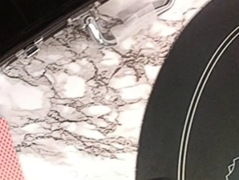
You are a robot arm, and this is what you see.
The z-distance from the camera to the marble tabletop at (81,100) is 25.3cm.
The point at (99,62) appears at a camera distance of 25.9cm.
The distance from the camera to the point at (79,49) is 25.5cm.
